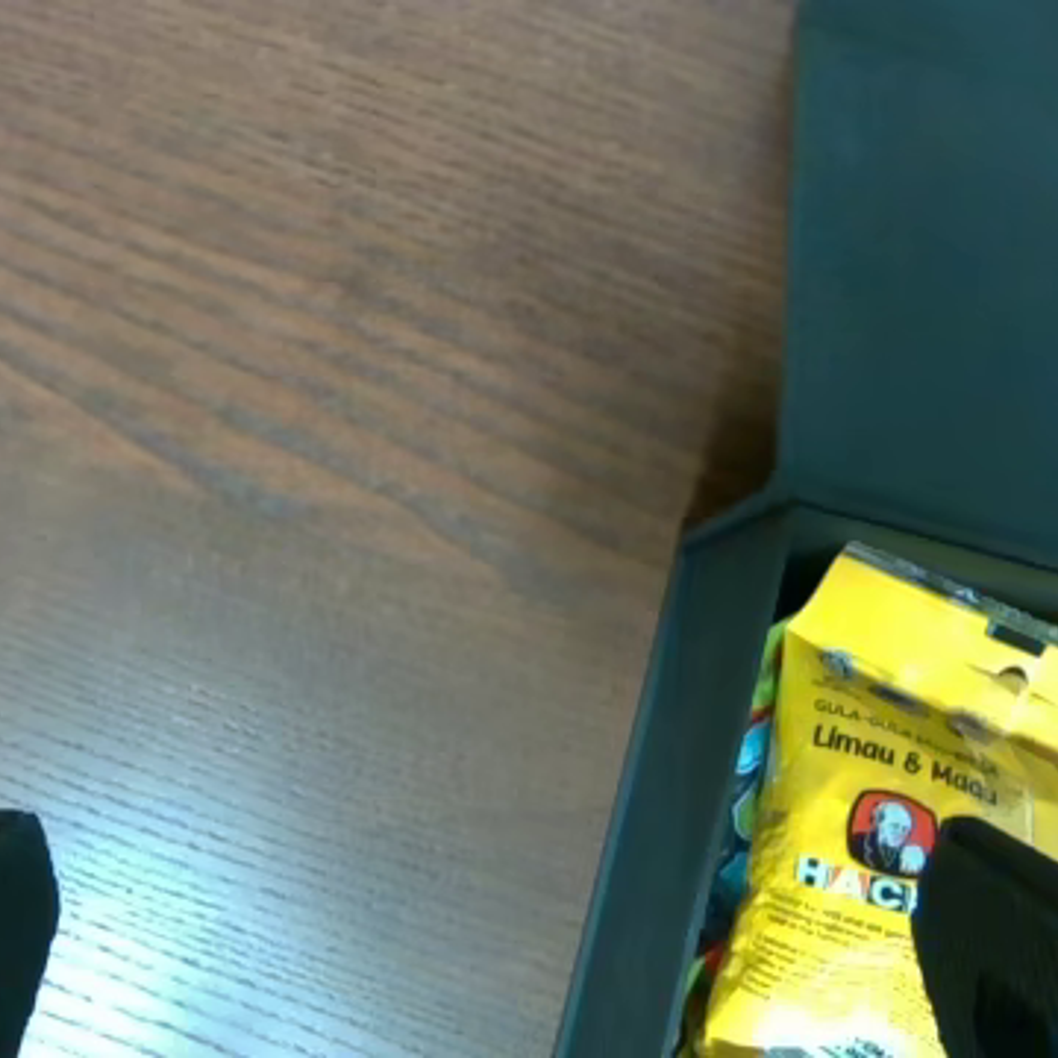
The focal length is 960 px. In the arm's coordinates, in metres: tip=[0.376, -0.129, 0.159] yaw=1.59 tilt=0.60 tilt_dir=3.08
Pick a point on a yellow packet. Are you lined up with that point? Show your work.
Yellow packet: pixel (956, 709)
Spot straight below the gripper: (440, 738)
Gap right in the image ≈ 0.116 m
Gap up in the image ≈ 0.011 m
Image right, in the arm's axes = (cos(yaw), sin(yaw)) = (cos(1.59), sin(1.59)) = (-0.019, 1.000)
Image up, in the arm's axes = (-sin(yaw), cos(yaw)) = (-1.000, -0.019)
Move = gap right × image right + gap up × image up = 0.116 × (-0.019, 1.000) + 0.011 × (-1.000, -0.019) = (-0.013, 0.116) m
New position = tip + move = (0.376, -0.129) + (-0.013, 0.116) = (0.363, -0.013) m
Distance to move = √((-0.013)² + 0.116²) = 0.117 m
Lined up (within 0.02 m)? 0.117 ≥ 0.02, so no
